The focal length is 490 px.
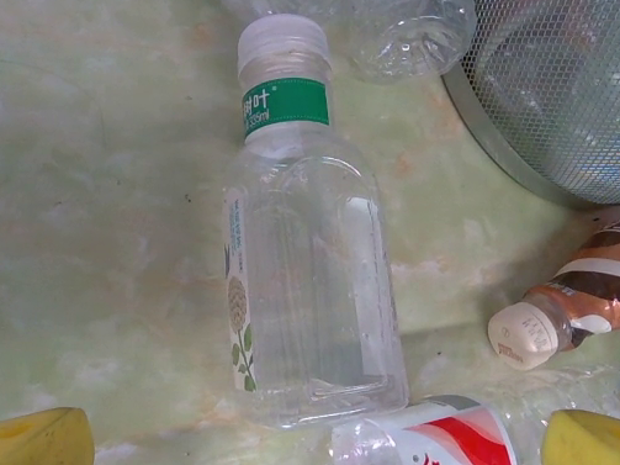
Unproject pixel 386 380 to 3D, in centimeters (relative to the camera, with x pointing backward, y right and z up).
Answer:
(-17.3, 2.8, -5.3)

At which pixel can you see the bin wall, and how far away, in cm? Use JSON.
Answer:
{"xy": [607, 68], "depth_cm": 20.9}

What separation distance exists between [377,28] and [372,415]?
0.574 ft

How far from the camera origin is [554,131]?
249 millimetres

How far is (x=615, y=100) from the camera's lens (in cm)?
21.6

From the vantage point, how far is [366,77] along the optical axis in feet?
0.882

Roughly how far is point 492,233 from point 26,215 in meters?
0.235

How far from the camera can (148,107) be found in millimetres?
218

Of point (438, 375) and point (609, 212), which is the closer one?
point (438, 375)

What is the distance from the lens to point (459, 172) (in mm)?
280

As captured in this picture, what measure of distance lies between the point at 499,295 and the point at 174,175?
0.186 metres

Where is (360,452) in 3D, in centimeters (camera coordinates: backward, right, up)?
(-18.1, 1.9, -8.4)

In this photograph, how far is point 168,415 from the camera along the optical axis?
0.626 feet

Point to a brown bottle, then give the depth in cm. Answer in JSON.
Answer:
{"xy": [619, 278], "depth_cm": 24.8}

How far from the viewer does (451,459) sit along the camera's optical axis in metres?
0.169

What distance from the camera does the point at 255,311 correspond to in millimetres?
171

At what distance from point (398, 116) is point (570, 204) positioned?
4.85 inches

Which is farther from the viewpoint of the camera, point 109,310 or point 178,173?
point 178,173

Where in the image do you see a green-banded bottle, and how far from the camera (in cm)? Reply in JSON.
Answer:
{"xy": [306, 290], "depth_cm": 17.2}

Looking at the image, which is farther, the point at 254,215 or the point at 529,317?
the point at 529,317

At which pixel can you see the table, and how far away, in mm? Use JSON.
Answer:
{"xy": [150, 327], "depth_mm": 196}
